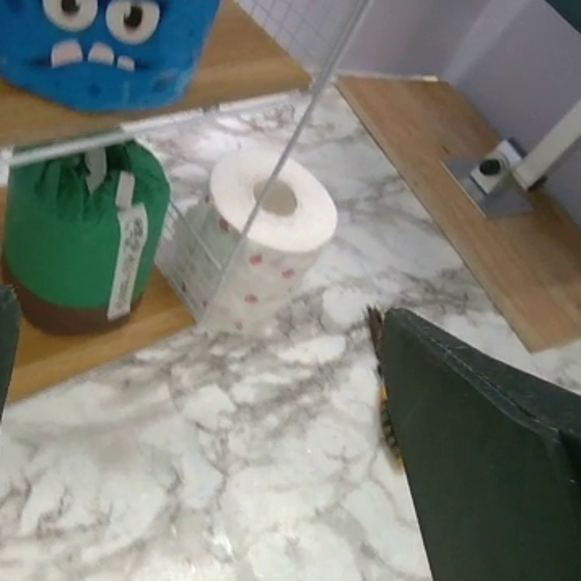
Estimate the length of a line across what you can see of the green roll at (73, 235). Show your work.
Physical size ≈ 10.6 cm
Edges: (6, 229), (158, 243)
Apparent size = √((158 - 6)² + (243 - 229)²) = 153 px
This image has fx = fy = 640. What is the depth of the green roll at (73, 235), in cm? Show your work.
Depth = focal length × physical size / apparent size = 640 × 10.6 / 153 = 44.3 cm
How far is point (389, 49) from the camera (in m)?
0.935
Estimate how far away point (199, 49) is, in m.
0.291
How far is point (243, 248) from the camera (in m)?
0.475
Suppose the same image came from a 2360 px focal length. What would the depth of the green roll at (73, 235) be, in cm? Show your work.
Depth = focal length × physical size / apparent size = 2360 × 10.6 / 153 = 163.5 cm
